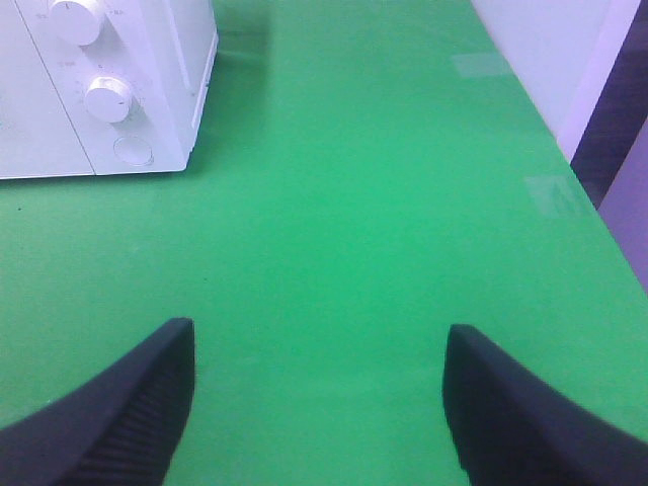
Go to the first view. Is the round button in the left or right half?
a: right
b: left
b
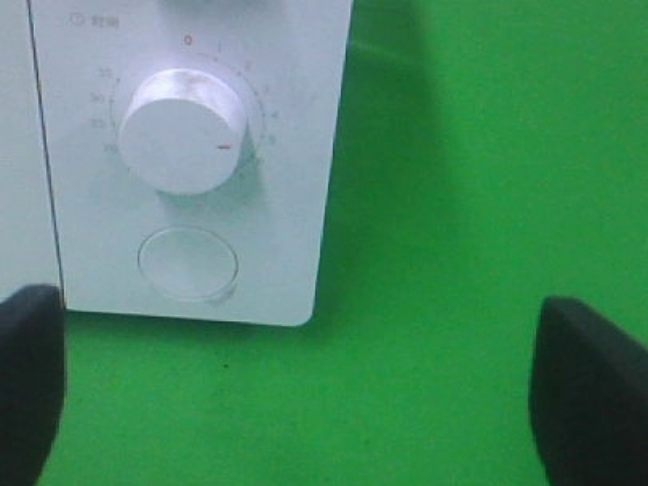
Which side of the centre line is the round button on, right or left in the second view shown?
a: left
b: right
a
